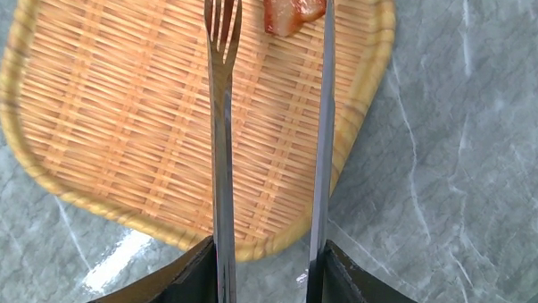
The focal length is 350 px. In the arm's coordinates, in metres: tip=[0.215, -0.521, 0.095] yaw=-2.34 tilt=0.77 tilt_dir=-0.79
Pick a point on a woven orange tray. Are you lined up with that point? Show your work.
Woven orange tray: pixel (105, 106)
Where the gripper would land, going straight down: (273, 222)
Gap right in the picture ≈ -0.101 m
Gap up in the picture ≈ 0.069 m
Picture right, in the arm's axes = (cos(yaw), sin(yaw)) = (cos(-2.34), sin(-2.34)) = (-0.696, -0.718)
Picture up, in the arm's axes = (-sin(yaw), cos(yaw)) = (0.718, -0.696)
Move = gap right × picture right + gap up × picture up = -0.101 × (-0.696, -0.718) + 0.069 × (0.718, -0.696) = (0.120, 0.024) m
Target = tip + move = (0.215, -0.521) + (0.120, 0.024) = (0.335, -0.497) m
Length of the move = √(0.120² + 0.024²) = 0.122 m
Lined up (within 0.02 m)? 0.122 ≥ 0.02, so no
